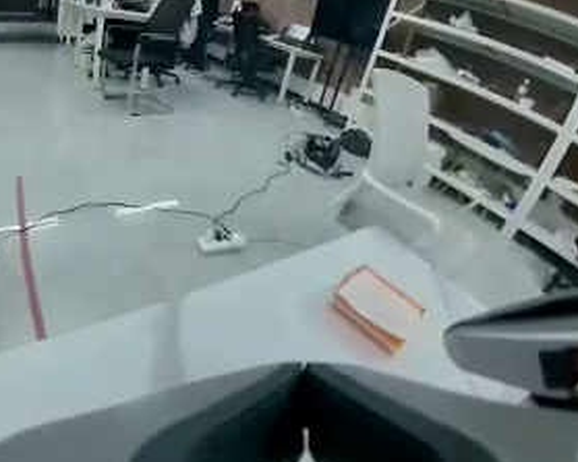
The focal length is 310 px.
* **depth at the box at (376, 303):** 0.52 m
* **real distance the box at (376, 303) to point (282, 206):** 1.25 m
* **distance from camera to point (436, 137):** 3.00 m
